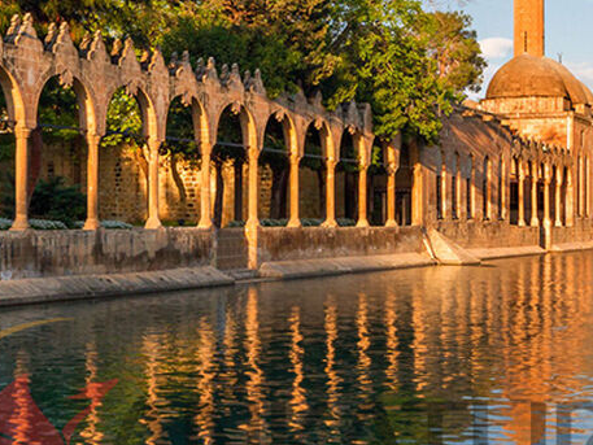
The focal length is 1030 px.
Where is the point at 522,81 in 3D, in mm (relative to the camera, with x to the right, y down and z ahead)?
(15087, -9484, 70037)

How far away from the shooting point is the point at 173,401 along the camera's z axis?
9.88 m

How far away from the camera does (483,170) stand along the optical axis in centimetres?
5074

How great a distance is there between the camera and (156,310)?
18996mm

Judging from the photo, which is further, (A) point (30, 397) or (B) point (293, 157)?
(B) point (293, 157)

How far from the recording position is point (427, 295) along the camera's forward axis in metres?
23.5

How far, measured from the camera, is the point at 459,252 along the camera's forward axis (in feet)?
132

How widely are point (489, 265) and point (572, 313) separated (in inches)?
776

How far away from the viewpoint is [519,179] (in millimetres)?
55623

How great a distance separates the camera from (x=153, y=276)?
943 inches

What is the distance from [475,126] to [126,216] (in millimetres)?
17380

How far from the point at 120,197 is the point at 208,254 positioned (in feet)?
63.2

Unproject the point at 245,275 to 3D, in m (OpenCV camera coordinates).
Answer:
(-1.37, 1.43, 27.86)

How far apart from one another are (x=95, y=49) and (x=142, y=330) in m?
9.67

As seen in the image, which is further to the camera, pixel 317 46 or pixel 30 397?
pixel 317 46

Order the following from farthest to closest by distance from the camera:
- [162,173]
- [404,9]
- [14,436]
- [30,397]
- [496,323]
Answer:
[162,173] > [404,9] > [496,323] > [30,397] > [14,436]

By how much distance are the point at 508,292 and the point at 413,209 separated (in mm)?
16499

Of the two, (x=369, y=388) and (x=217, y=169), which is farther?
(x=217, y=169)

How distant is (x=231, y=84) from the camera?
28.5m

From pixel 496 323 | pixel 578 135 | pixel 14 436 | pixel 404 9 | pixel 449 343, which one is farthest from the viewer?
pixel 578 135

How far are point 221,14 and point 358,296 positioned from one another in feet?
45.1

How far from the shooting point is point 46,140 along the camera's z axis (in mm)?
43360

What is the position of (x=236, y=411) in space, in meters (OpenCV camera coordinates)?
(-0.54, 1.72, 9.39)
